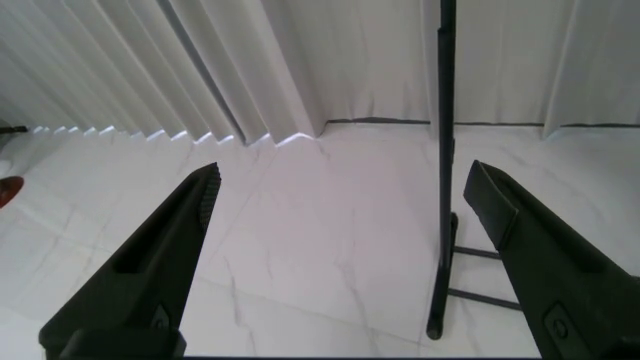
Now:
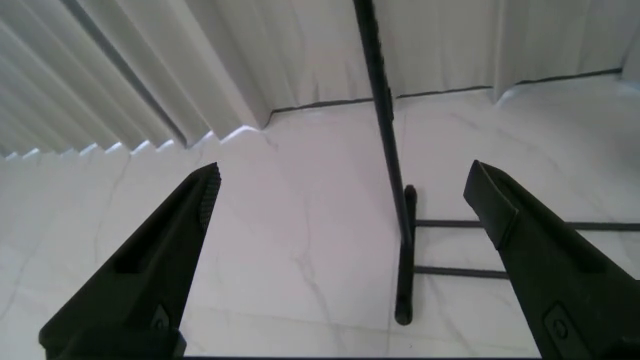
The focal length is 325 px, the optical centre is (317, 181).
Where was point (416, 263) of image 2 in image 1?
[451, 286]
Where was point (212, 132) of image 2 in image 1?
[269, 134]
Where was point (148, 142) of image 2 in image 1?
[211, 134]
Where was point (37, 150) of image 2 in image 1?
[113, 128]
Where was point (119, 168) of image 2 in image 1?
[182, 156]
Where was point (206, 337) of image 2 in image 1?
[255, 322]
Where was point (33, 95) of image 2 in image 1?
[117, 83]
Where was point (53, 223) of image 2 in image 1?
[124, 198]
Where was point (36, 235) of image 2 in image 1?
[109, 207]
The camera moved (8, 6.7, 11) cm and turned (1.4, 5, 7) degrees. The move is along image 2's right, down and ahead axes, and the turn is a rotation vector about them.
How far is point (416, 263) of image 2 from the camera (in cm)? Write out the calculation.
Match in image 1: (451, 286)
Lens distortion: small
Corrected for the turn = (451, 286) rotated by (-1.4, -5, -7) degrees = (432, 276)
Shift in x = 432 − 416 = 16 px
Pixels from centre = 432 − 317 = 115 px
Depth = (focal length × move right − pixels from centre × move ahead) / shift = (325 × 8 − 115 × 11) / 16 = (2600 − 1265) / 16 = 1335 / 16 = 83.4 cm
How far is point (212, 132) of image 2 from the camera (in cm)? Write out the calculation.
Match in image 1: (269, 134)
Lens distortion: small
Corrected for the turn = (269, 134) rotated by (-1.4, -5, -7) degrees = (235, 149)
Shift in x = 235 − 212 = 23 px
Pixels from centre = 235 − 317 = -82 px
Depth = (focal length × move right − pixels from centre × move ahead) / shift = (325 × 8 − (-82) × 11) / 23 = (2600 − (-902)) / 23 = 3502 / 23 = 152.3 cm
